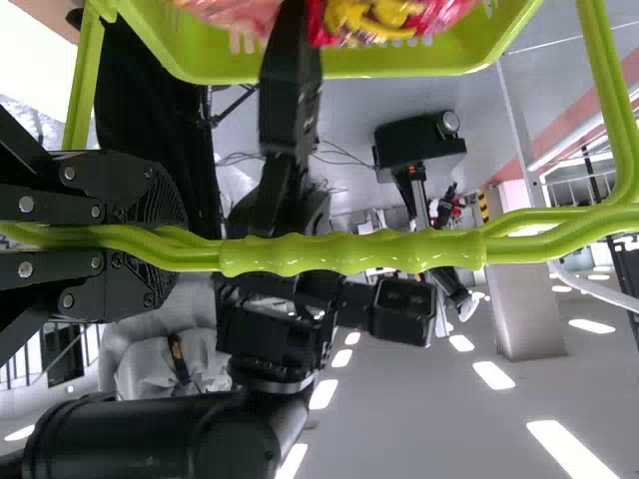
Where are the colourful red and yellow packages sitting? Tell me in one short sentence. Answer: They are in the lime-green basket.
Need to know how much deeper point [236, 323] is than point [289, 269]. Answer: 181 mm
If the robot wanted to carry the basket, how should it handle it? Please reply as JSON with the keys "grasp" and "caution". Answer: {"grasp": "close the jaws firmly around the handle and lift slowly", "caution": "keep the basket level so the packages don't fall out"}
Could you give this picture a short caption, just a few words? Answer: Robot gripper at a green basket's handle
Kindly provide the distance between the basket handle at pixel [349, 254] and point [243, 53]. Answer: 296 mm
